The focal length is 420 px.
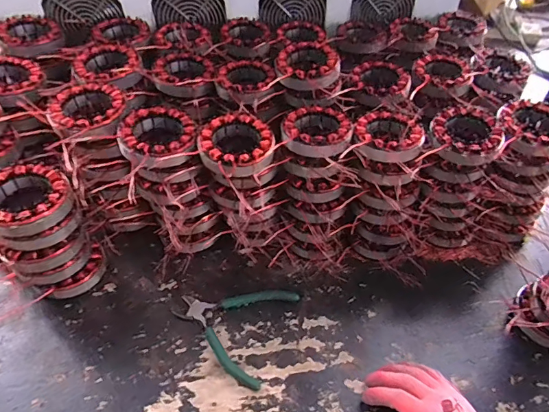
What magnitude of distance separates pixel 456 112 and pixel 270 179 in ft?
0.826

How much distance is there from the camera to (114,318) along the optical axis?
1.778ft

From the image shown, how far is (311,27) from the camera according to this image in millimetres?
709

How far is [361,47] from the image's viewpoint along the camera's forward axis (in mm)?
679

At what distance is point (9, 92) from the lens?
1.814 ft

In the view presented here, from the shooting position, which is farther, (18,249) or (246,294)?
(246,294)

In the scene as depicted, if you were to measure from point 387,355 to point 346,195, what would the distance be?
0.208 metres

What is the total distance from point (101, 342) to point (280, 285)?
0.225m

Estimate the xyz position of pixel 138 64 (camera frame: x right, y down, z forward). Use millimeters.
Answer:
(-181, -192, 597)

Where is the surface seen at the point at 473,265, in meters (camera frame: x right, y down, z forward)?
(0.287, 0.086, 0.582)

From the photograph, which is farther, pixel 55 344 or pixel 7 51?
pixel 7 51

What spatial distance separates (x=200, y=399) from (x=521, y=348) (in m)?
0.390

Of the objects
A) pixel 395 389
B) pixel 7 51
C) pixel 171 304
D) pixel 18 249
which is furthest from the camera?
pixel 7 51

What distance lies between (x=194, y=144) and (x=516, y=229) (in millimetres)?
460

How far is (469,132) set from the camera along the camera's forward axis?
1.745ft

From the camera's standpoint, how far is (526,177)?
0.514 m

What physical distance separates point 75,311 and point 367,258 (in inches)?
15.09

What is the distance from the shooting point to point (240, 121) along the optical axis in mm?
523

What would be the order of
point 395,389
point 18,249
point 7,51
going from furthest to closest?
point 7,51
point 18,249
point 395,389

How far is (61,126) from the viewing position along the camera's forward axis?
1.658 ft

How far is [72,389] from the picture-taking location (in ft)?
1.571

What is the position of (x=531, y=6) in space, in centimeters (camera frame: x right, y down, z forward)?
(74.2, -57.5, 115.6)

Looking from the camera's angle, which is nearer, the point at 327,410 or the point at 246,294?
the point at 327,410
